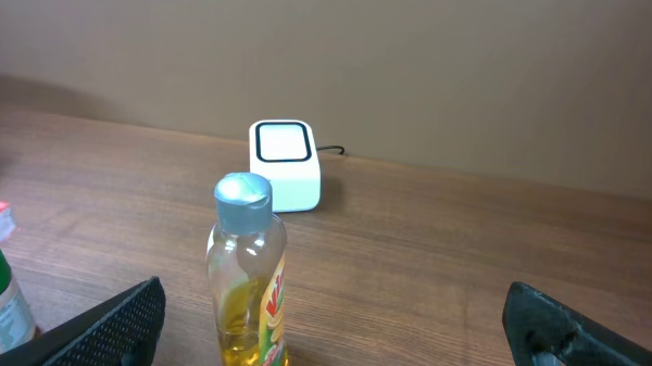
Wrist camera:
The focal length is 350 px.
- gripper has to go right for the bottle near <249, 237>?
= No
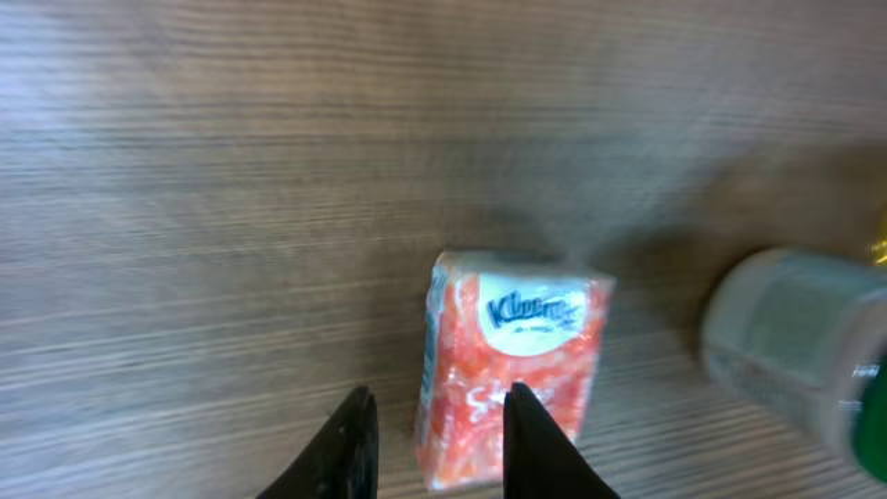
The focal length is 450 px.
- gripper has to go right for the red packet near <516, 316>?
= Yes
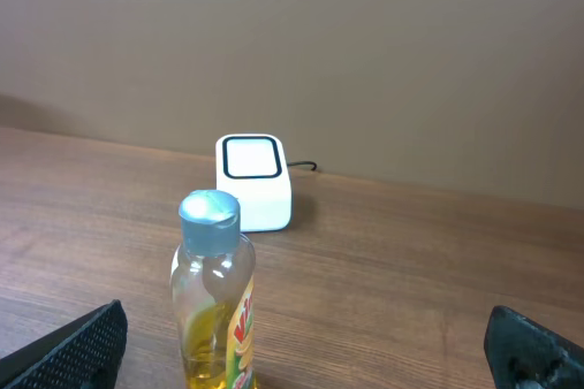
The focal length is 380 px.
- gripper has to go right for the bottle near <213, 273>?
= No
